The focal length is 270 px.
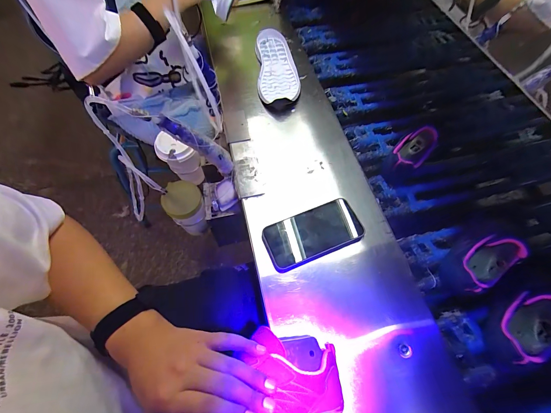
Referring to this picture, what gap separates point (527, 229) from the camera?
479 mm

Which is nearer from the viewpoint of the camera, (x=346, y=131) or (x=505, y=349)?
(x=505, y=349)

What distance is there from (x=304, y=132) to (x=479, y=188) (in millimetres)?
387

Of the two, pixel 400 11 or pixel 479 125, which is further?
pixel 400 11

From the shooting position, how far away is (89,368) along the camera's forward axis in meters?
0.31

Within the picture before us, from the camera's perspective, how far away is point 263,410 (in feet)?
0.84

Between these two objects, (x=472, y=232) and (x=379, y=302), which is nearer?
(x=472, y=232)

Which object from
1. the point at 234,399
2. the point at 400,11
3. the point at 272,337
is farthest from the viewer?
the point at 400,11

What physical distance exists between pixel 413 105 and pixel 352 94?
15.7 centimetres

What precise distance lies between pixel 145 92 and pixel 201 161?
10.34 inches

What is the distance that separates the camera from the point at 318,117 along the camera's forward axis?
1.985 ft

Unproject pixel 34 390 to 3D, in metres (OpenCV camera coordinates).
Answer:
(-0.215, 0.164, 0.240)

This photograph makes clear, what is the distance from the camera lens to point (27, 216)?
0.30m

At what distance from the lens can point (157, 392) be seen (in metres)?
0.26

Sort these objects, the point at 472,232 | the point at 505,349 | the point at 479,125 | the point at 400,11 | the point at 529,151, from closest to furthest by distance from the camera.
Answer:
the point at 505,349, the point at 472,232, the point at 529,151, the point at 479,125, the point at 400,11

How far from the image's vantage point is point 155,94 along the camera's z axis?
2.316 ft

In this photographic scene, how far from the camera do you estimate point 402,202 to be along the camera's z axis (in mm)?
545

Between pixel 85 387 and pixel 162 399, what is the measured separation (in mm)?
111

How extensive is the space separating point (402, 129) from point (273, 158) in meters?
0.33

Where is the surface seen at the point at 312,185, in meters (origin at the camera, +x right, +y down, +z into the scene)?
(0.071, -0.041, 0.521)

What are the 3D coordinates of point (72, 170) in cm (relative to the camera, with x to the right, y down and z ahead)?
(-114.4, -20.1, 151.6)

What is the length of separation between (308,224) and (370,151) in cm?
26.8

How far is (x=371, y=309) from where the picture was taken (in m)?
0.66
